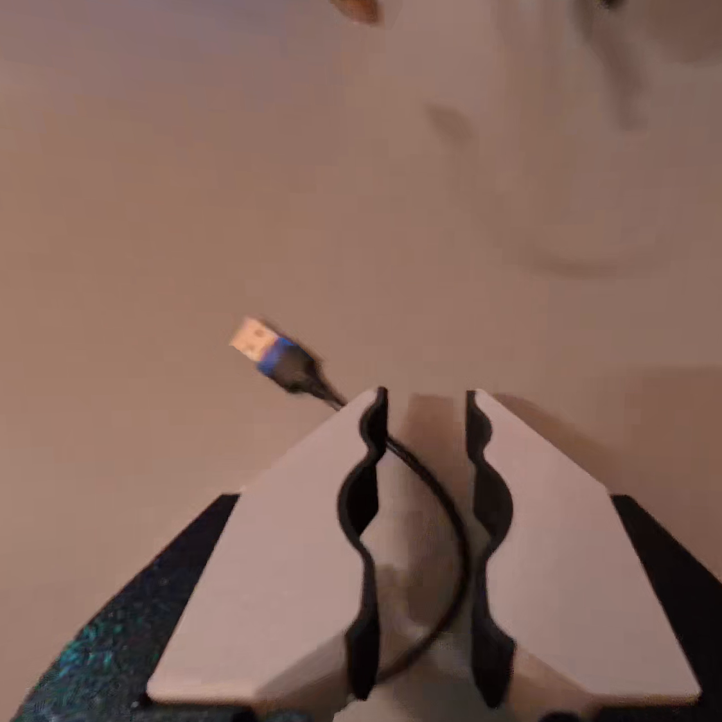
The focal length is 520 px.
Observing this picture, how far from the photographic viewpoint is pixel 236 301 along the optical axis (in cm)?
19.9

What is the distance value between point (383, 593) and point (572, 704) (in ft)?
0.364

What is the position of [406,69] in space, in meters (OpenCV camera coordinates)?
(0.019, -0.103, 0.210)

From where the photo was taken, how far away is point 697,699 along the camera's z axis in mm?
52

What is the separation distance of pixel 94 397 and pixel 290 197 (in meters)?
0.101

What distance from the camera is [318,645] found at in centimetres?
6.4

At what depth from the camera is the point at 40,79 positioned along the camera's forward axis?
0.794ft

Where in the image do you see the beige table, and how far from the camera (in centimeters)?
(79, 233), 22.0 centimeters

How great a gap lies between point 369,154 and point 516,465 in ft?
0.469

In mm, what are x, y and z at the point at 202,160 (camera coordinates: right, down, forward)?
(-56, -70, 218)

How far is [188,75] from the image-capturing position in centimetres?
22.9

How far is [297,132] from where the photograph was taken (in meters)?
0.212

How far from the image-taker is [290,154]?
0.211 meters

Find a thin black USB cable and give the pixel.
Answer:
[446, 507]

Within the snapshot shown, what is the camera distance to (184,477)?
18.5 centimetres
